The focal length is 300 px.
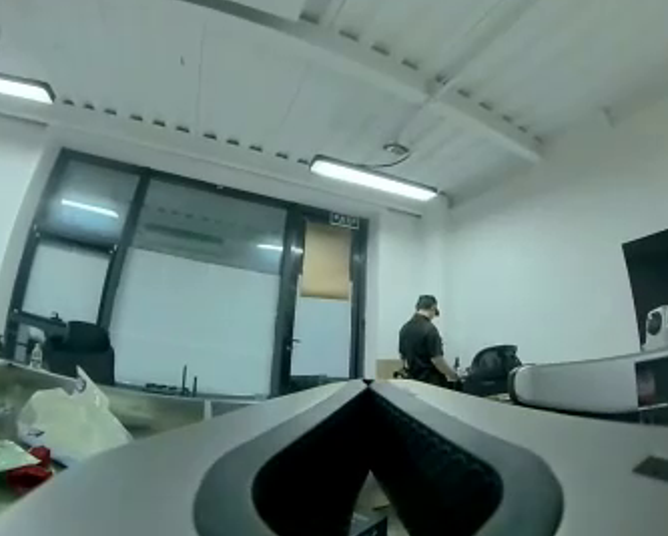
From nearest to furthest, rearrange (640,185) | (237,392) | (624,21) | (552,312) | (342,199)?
(624,21), (640,185), (552,312), (237,392), (342,199)

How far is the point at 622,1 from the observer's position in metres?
0.91

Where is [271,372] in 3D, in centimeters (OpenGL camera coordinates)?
(-63.1, -105.4, -305.2)

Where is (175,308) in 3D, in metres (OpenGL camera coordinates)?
(-1.494, -0.401, -2.784)

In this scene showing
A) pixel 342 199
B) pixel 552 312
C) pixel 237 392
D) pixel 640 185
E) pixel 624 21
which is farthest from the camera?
pixel 342 199

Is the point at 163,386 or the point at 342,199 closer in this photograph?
the point at 163,386

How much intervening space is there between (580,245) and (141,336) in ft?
13.05

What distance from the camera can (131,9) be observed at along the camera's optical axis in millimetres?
1349

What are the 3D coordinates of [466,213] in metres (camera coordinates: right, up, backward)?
(1.608, 0.641, -3.436)

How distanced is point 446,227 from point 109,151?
3.90 m

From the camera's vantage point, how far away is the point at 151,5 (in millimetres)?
1210

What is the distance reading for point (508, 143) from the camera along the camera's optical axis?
228.0 centimetres

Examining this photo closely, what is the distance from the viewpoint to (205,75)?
1.96m

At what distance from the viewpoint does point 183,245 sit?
9.519ft

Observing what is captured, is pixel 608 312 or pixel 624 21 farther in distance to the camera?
pixel 608 312

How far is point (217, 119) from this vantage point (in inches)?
97.45

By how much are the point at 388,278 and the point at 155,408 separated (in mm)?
3083

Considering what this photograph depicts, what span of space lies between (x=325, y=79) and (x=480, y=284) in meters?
2.58

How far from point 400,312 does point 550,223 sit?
184.5 centimetres

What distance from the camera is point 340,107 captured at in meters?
2.23

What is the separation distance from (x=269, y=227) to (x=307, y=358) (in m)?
1.45

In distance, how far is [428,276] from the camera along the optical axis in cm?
357.6

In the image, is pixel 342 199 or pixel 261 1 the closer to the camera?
pixel 261 1
